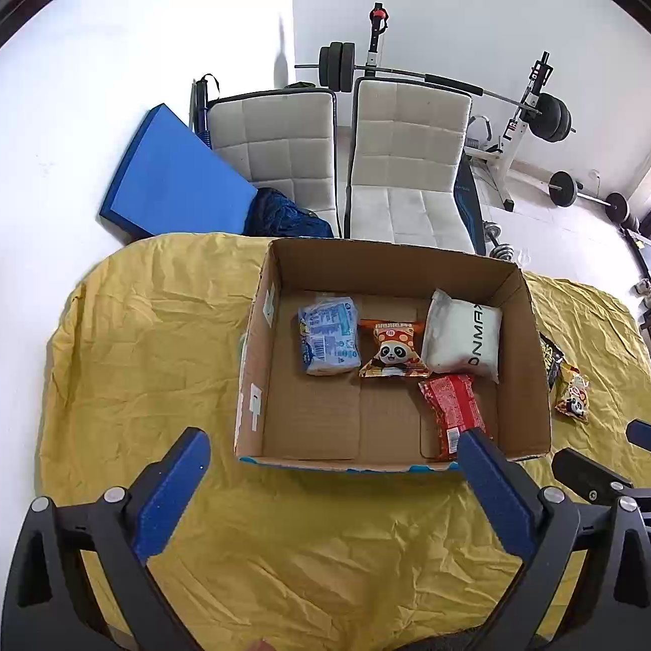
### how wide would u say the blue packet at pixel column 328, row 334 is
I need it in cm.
7.3 cm

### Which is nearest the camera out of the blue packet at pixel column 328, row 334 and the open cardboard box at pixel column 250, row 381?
the open cardboard box

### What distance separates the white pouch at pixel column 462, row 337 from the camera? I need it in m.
0.364 m

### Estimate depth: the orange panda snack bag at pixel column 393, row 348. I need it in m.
0.362 m

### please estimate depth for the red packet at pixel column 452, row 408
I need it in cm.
35.6 cm

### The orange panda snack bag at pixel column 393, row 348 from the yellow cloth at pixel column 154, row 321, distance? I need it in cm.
36.7 cm

